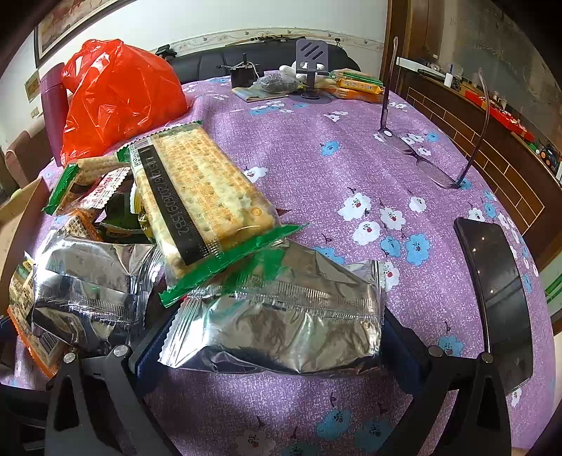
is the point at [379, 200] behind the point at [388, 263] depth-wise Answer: yes
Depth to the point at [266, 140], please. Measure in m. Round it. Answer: approx. 0.22 metres
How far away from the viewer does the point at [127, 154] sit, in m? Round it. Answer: approx. 0.10 metres
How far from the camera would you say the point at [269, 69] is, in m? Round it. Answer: approx. 1.04 metres
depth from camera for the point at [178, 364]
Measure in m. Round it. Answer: approx. 0.07 metres
